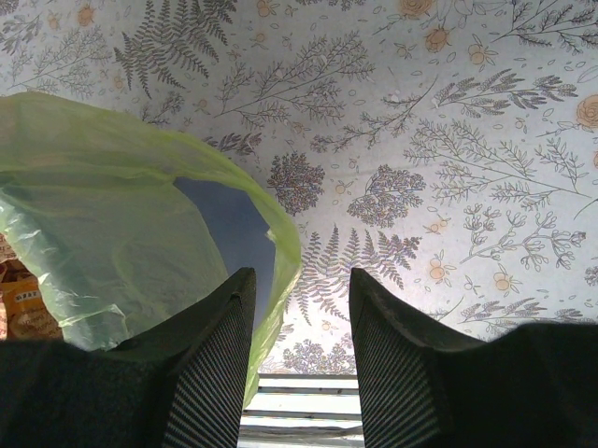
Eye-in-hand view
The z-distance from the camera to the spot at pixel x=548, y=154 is 30.9 centimetres.
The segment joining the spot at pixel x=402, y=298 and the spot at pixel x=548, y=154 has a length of 18.3 centimetres.
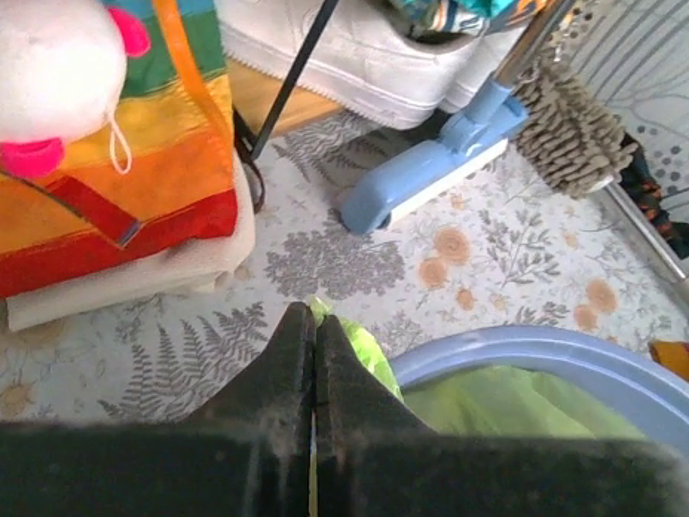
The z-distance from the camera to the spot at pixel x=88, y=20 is 37.5 centimetres.
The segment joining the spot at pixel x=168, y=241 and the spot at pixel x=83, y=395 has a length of 11.8 centimetres.
